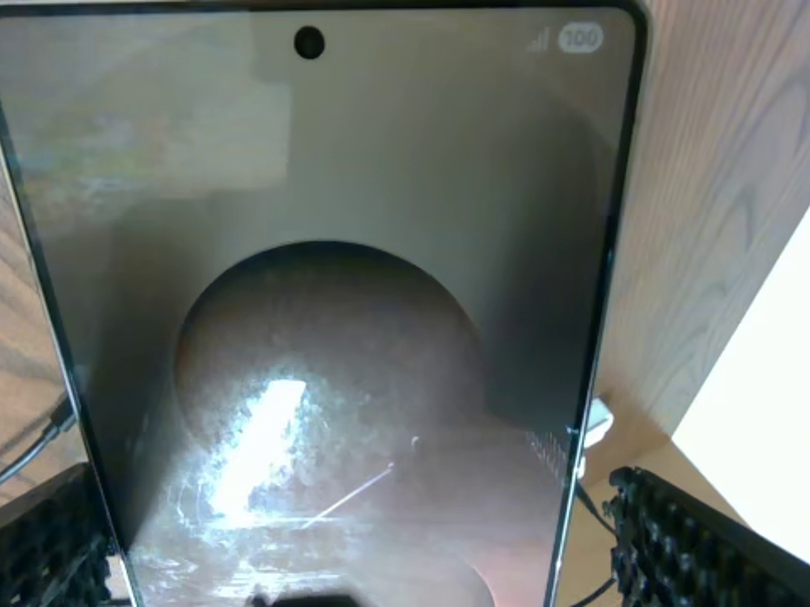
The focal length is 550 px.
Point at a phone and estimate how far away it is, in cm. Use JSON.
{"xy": [316, 176], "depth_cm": 6.8}
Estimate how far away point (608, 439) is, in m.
0.80
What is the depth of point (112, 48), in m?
0.06
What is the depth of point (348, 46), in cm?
6.2
